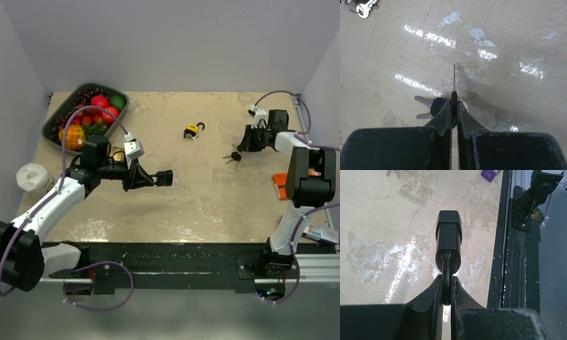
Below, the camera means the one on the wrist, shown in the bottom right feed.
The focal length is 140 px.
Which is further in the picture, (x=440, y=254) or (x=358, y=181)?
(x=358, y=181)

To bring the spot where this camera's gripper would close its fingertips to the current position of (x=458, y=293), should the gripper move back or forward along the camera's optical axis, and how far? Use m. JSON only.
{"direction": "back", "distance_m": 0.054}

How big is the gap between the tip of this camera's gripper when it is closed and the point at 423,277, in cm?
16.7

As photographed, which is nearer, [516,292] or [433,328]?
[433,328]

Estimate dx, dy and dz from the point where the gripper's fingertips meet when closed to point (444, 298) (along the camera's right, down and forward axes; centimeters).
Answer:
(-0.2, 1.2, -3.0)

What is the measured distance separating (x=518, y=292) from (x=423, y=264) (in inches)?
10.04

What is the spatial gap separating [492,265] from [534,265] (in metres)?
0.139

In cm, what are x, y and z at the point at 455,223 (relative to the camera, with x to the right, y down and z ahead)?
(0.0, -3.2, 13.6)

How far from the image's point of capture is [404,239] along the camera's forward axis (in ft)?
1.043

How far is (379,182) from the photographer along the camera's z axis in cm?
35.1

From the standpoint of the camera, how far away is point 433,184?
1.330 ft

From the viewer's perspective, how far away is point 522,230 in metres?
0.445

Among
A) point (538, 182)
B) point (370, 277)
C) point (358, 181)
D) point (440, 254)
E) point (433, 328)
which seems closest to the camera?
point (433, 328)

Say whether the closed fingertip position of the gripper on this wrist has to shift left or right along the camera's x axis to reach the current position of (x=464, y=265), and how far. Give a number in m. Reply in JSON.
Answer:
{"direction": "right", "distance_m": 0.031}

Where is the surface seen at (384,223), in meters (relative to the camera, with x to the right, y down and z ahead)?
(-0.164, -0.075, 0.317)

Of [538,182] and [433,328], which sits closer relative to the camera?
[433,328]

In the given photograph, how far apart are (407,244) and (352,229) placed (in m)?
0.116

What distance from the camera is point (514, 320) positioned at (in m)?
0.031

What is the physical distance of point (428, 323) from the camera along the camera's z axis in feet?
0.209

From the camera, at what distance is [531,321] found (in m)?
0.031

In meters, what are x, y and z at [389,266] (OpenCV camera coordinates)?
(-0.139, 0.022, 0.287)

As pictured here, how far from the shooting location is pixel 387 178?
1.188 feet

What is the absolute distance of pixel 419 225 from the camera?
1.126 ft

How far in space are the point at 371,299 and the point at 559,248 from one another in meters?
0.569

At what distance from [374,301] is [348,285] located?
5.7 centimetres

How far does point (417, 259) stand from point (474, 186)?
12.70 inches

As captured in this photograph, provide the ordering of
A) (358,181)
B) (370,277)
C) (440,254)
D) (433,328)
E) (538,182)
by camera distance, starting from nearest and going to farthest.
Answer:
1. (433,328)
2. (440,254)
3. (370,277)
4. (358,181)
5. (538,182)
